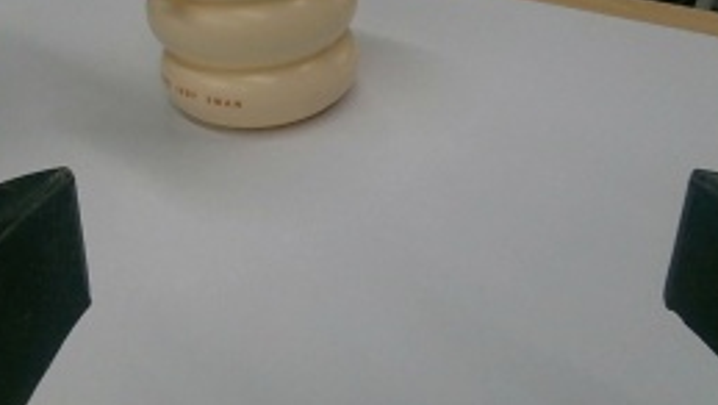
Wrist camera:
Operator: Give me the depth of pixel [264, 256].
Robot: I'd estimate 22.7 centimeters.
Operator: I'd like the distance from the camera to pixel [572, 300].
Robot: Estimated at 20.9 centimeters.
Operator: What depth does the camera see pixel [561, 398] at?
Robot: It's about 18.2 centimeters away.
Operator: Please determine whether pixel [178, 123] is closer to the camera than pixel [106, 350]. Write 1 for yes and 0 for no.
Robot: 0
